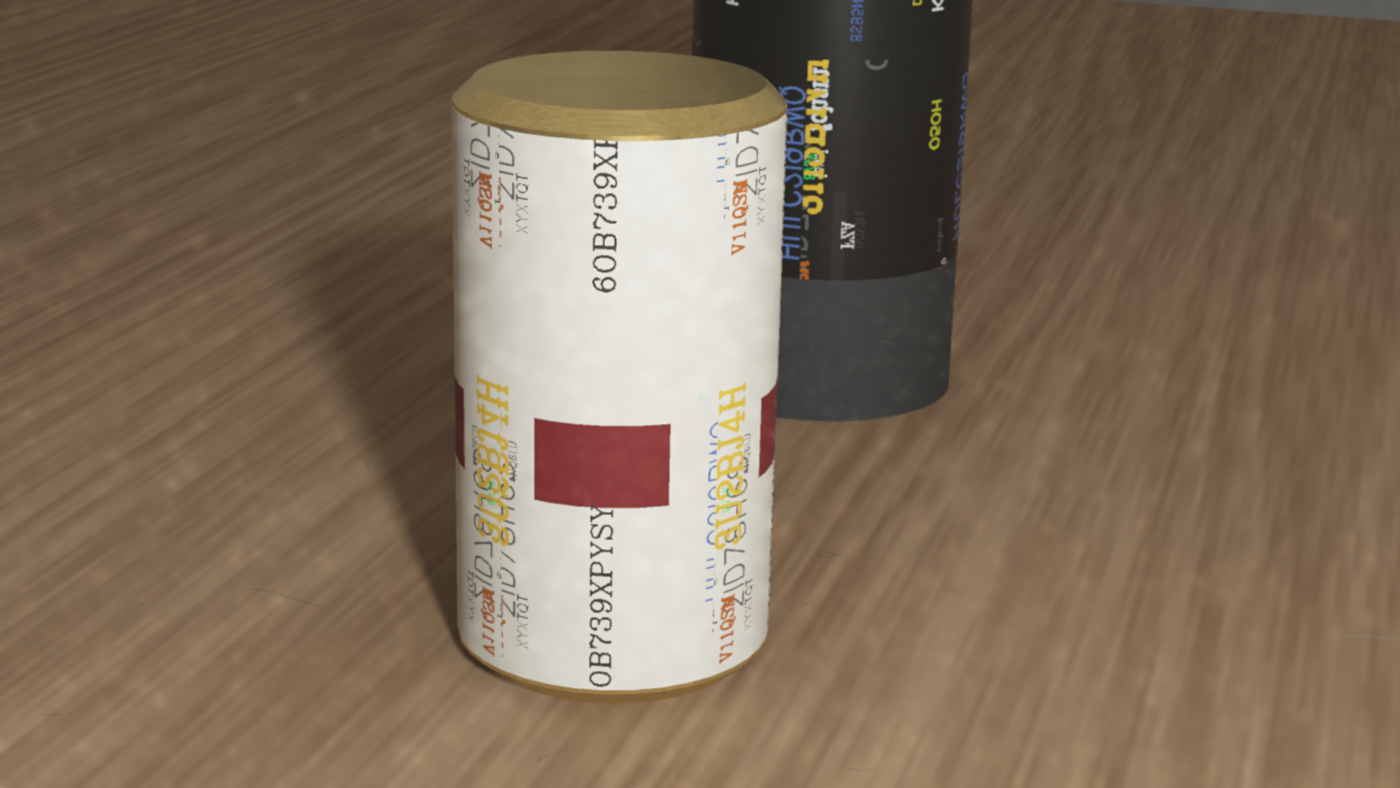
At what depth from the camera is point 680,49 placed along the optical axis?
113.6cm

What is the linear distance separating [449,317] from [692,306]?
28.2 centimetres

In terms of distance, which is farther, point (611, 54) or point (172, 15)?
point (172, 15)

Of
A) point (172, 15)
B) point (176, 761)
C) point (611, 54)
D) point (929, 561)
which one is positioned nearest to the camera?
point (176, 761)

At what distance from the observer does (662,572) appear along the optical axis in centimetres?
45.6

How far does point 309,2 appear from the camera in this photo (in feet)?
4.06

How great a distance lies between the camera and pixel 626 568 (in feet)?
1.49

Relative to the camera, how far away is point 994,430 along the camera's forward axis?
2.057ft

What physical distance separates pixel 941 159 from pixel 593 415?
208mm

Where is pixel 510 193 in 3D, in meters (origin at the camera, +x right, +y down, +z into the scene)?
(-0.036, -0.038, 0.436)

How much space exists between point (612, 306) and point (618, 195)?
0.071 ft

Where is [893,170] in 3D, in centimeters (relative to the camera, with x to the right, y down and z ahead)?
(5.1, -5.9, 61.1)

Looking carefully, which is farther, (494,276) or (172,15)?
(172,15)

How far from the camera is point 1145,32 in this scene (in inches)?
47.69

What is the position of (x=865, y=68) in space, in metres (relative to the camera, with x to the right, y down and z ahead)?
(0.043, -0.084, 0.599)

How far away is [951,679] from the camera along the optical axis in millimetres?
482

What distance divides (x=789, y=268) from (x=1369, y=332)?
0.21 m

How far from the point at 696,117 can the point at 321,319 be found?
30.0 centimetres

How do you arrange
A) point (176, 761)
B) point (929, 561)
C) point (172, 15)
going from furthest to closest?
point (172, 15) > point (929, 561) > point (176, 761)

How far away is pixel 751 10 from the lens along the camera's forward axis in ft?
1.97

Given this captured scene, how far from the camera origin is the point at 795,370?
0.63 m

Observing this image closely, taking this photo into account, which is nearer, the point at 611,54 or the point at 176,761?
the point at 176,761

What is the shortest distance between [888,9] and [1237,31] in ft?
2.21
